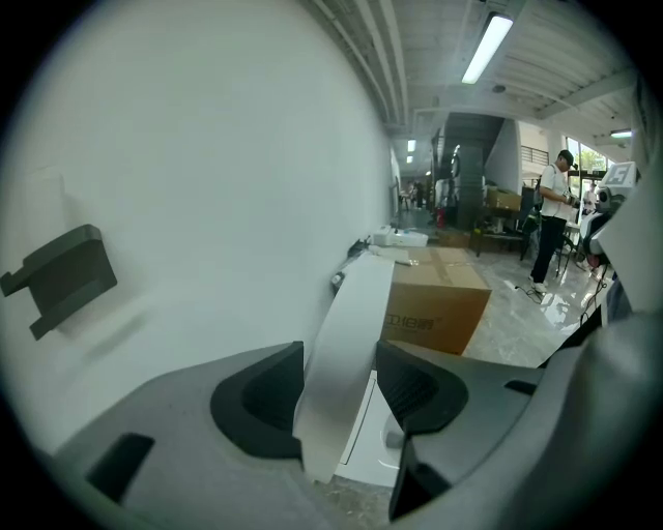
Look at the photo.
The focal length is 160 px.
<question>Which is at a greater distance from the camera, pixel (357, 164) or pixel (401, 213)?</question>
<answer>pixel (401, 213)</answer>
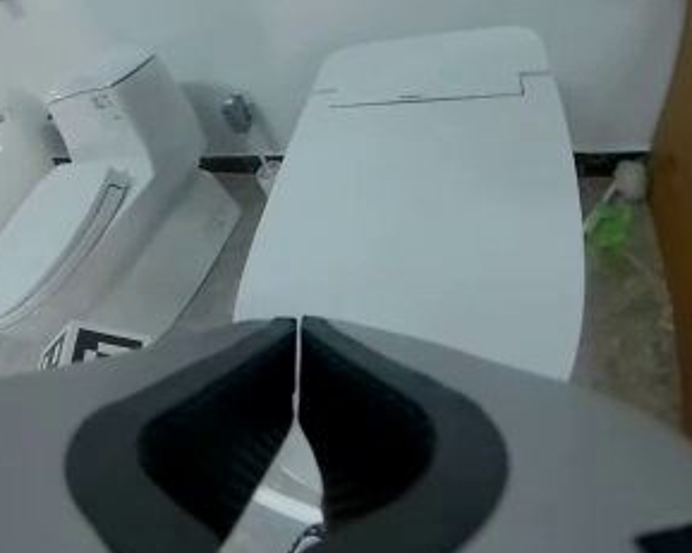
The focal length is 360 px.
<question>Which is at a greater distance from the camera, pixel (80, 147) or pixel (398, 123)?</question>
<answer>pixel (80, 147)</answer>
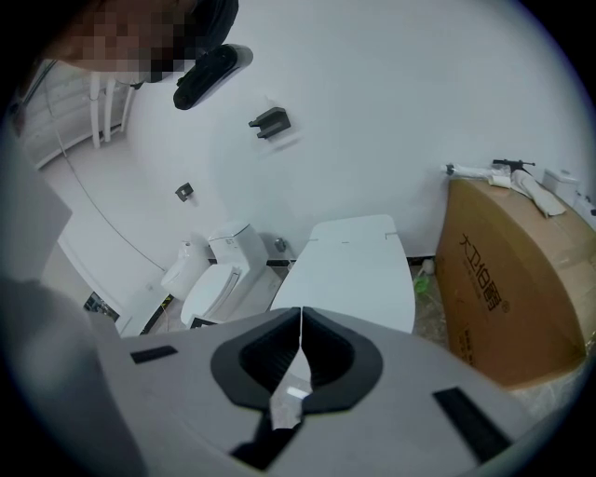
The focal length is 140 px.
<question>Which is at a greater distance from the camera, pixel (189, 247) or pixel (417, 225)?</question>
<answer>pixel (189, 247)</answer>
